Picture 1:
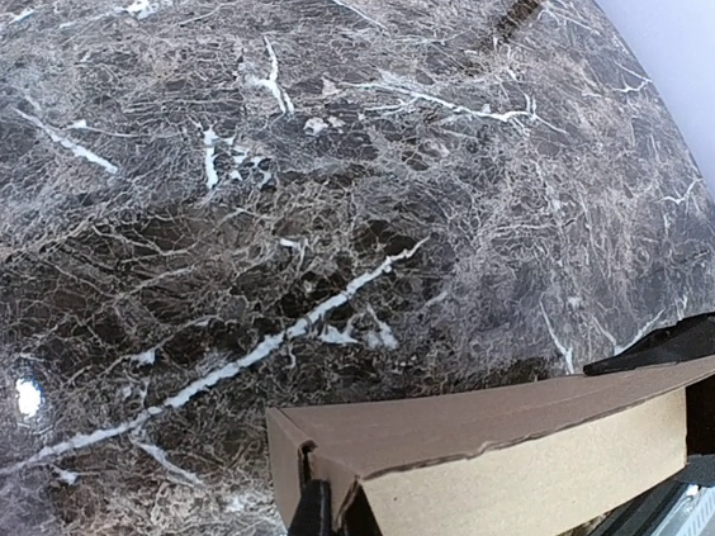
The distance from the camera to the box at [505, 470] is 12 centimeters.
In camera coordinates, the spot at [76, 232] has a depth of 19 centimeters.
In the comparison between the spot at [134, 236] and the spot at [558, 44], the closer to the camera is the spot at [134, 236].
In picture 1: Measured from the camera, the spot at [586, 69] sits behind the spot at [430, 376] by 21 centimeters.
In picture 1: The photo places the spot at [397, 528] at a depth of 11 centimeters.
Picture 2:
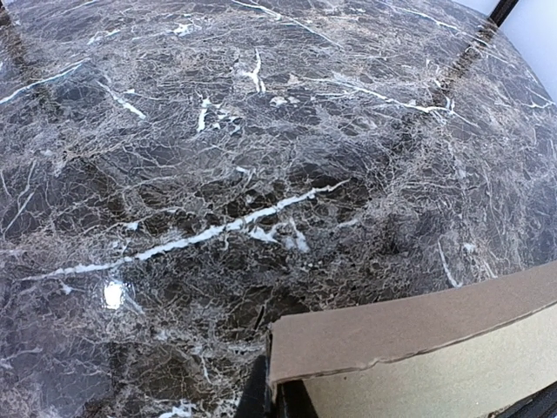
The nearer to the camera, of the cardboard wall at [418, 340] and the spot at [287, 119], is the cardboard wall at [418, 340].
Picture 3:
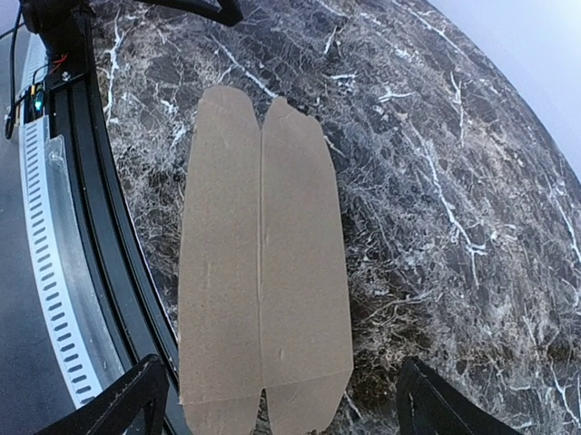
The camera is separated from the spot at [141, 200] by 30 centimeters.
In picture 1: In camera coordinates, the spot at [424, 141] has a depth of 29 centimeters.
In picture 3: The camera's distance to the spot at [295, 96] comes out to 37 centimeters.
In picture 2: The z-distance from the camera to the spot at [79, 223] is 20 centimeters.
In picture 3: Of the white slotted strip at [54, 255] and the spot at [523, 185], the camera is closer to the white slotted strip at [54, 255].
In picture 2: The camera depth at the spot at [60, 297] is 18 centimeters.
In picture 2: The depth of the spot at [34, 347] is 16 centimeters.
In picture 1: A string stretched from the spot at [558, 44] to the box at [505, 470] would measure 50 centimeters.
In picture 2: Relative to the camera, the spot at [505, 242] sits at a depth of 24 centimeters.
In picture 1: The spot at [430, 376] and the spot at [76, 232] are 21 centimeters apart.
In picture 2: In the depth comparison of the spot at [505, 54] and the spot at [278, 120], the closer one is the spot at [278, 120].
